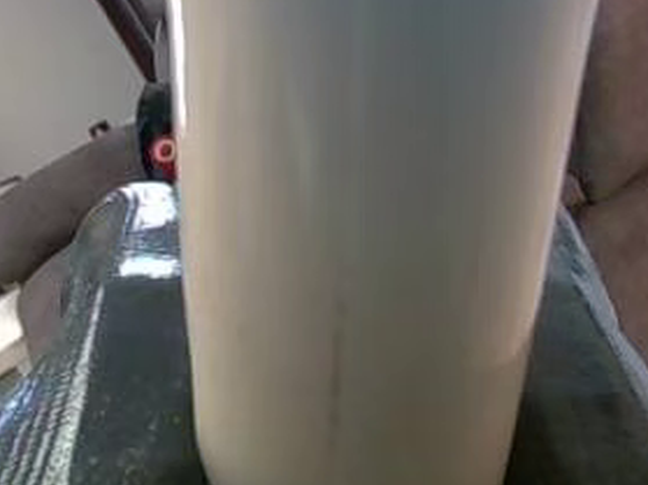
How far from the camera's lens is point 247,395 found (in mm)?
57

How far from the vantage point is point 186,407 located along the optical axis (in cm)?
6.2

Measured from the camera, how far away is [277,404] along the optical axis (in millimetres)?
57

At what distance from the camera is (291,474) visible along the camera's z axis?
58mm

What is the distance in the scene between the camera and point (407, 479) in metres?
0.059

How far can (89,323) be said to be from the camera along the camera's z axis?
66 mm

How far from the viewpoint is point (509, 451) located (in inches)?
2.47
